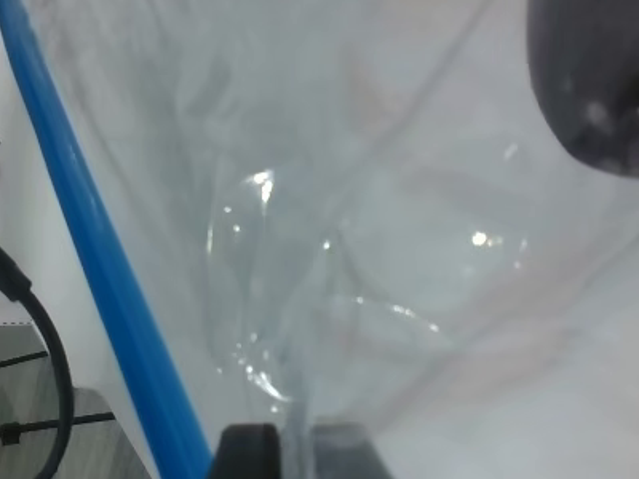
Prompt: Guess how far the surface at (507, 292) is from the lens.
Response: approx. 28.9 centimetres

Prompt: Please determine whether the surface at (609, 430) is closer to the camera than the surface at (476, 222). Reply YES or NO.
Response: YES

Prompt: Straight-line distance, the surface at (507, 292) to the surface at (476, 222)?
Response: approx. 2.5 centimetres

